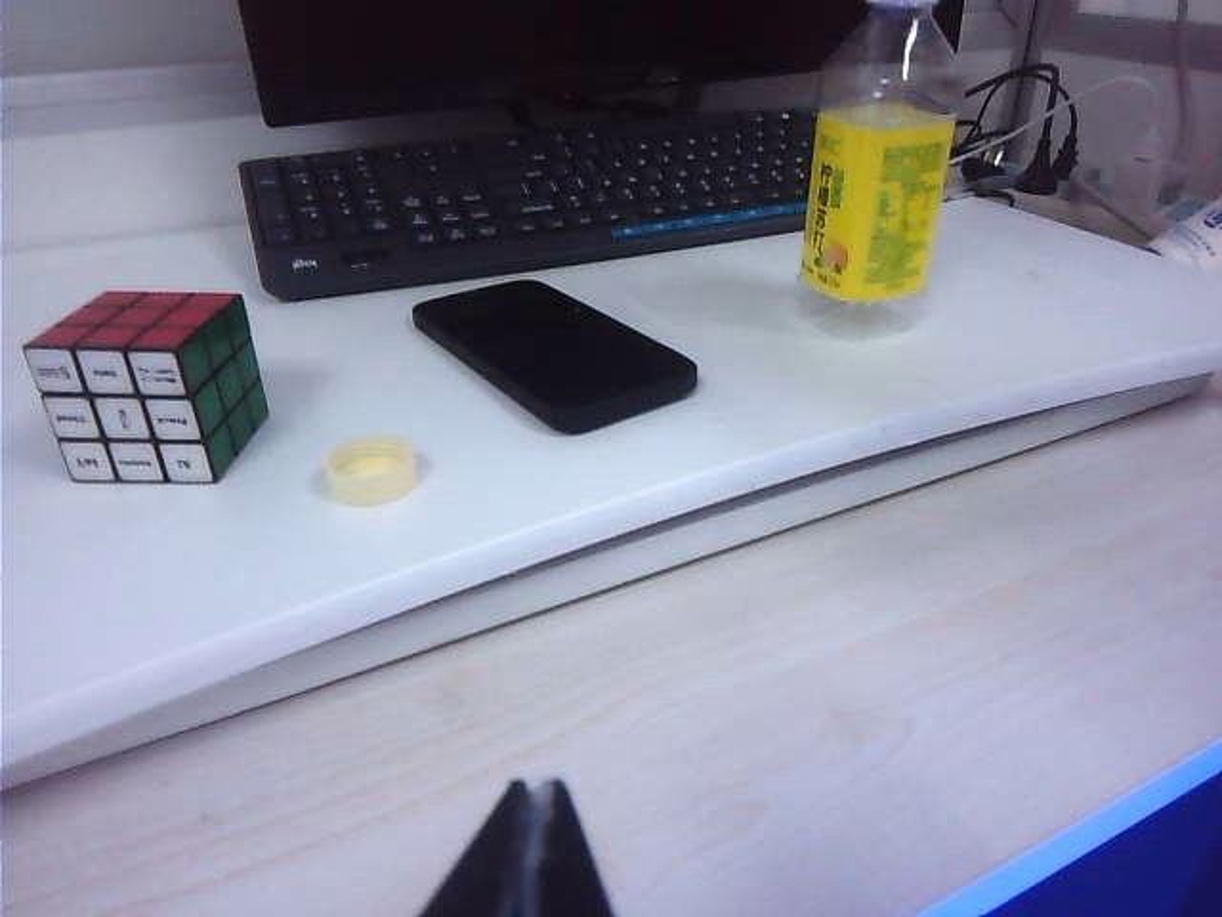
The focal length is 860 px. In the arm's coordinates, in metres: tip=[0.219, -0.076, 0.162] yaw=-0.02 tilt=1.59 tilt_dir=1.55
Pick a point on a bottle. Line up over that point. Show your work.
Bottle: pixel (888, 85)
Spot straight below the gripper: below the image
Error right in the image ≈ 0.125 m
Error up in the image ≈ 0.365 m
Image right, in the arm's axes = (cos(yaw), sin(yaw)) = (cos(-0.02), sin(-0.02)) = (1.000, -0.020)
Image up, in the arm's axes = (-sin(yaw), cos(yaw)) = (0.020, 1.000)
Move = error right · image right + error up · image up = 0.125 · (1.000, -0.020) + 0.365 · (0.020, 1.000) = (0.132, 0.362) m
New position = tip + move = (0.219, -0.076) + (0.132, 0.362) = (0.351, 0.286) m
Distance to move = √(0.132² + 0.362²) = 0.385 m
Lined up before moving (within 0.02 m)? 0.385 ≥ 0.02, so no
